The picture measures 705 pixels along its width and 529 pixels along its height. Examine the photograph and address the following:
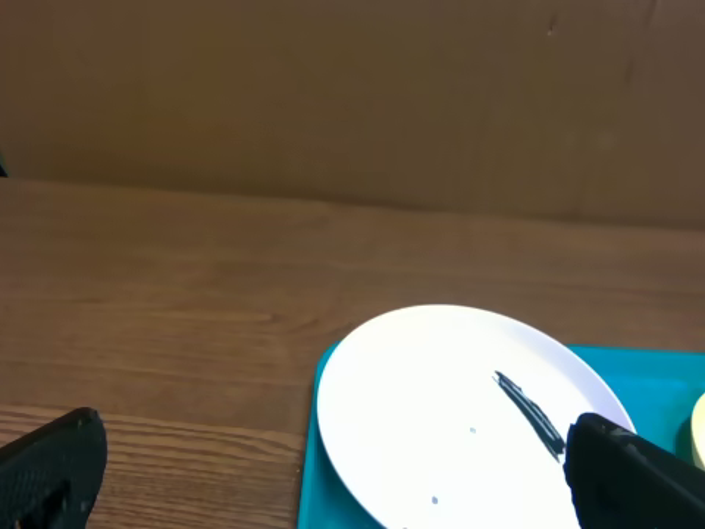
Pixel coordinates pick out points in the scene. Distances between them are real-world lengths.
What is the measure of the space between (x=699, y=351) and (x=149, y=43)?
62.7cm

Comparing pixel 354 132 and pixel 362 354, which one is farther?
pixel 354 132

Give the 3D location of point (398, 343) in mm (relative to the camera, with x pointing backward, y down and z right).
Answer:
(-341, 56, 33)

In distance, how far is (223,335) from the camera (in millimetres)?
377

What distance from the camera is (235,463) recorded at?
278 mm

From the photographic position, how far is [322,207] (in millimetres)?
603

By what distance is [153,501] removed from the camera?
253mm

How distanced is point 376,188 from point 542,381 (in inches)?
13.57

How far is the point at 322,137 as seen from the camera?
57.5cm

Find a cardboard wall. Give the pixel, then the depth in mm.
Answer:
[335,88], 543 mm

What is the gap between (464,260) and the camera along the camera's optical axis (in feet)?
1.67

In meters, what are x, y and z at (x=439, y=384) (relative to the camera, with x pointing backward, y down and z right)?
(-0.330, 0.082, 0.060)

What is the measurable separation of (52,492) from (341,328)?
0.32 meters

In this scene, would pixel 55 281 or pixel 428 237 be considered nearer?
pixel 55 281

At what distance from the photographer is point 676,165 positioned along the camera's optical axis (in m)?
0.57

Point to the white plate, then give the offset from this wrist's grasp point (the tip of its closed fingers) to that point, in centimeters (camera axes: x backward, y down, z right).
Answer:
(466, 426), offset (-20.8, 6.9, 7.6)

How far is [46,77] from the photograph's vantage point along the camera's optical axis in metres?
0.56

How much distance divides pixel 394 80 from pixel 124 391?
0.41 metres

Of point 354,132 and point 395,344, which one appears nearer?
point 395,344
